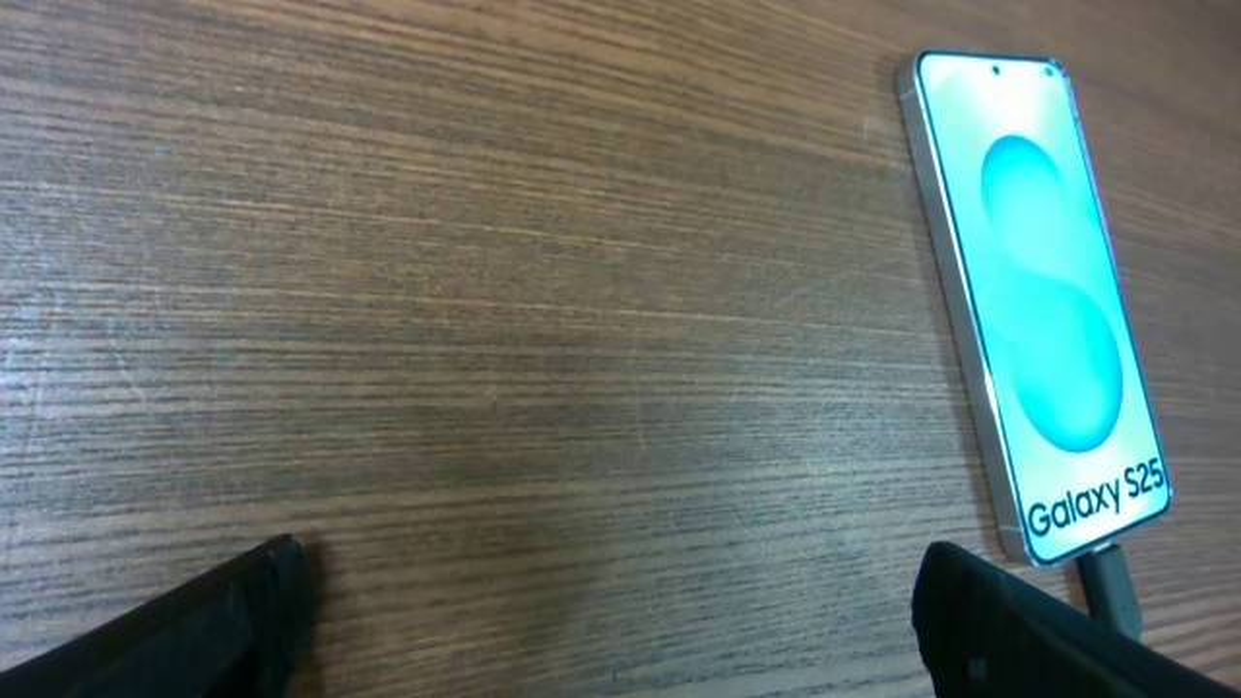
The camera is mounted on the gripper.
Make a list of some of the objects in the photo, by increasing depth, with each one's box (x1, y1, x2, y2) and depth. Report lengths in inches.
- black charging cable: [1076, 543, 1142, 640]; 6.9 in
- silver smartphone: [898, 50, 1173, 564]; 6.9 in

